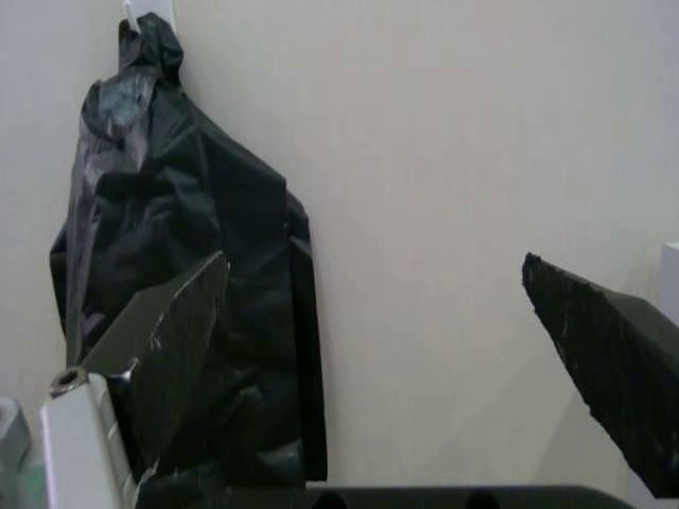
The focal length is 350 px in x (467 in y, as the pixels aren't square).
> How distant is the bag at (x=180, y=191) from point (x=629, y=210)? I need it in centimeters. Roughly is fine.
The distance is about 46 centimeters.
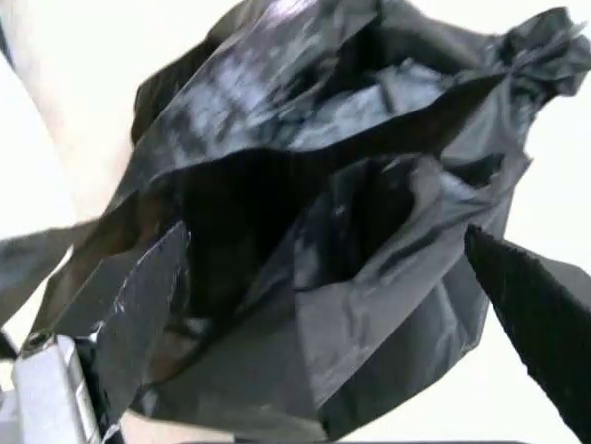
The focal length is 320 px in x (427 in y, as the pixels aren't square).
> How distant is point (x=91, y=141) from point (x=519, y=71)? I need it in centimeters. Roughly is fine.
The distance is about 47 centimeters.
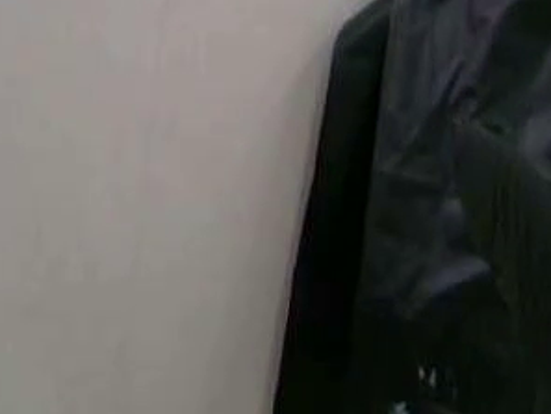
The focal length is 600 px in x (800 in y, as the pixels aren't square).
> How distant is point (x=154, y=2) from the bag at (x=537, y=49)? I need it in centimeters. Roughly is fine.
The distance is about 22 centimeters.
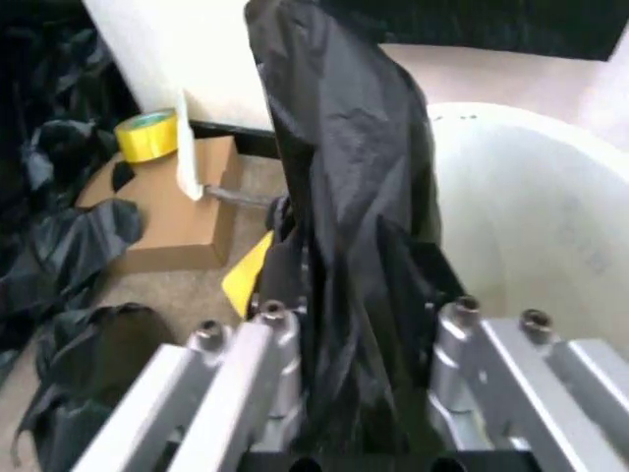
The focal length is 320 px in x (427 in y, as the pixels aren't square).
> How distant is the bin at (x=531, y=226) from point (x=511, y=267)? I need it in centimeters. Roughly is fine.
The distance is about 4 centimeters.
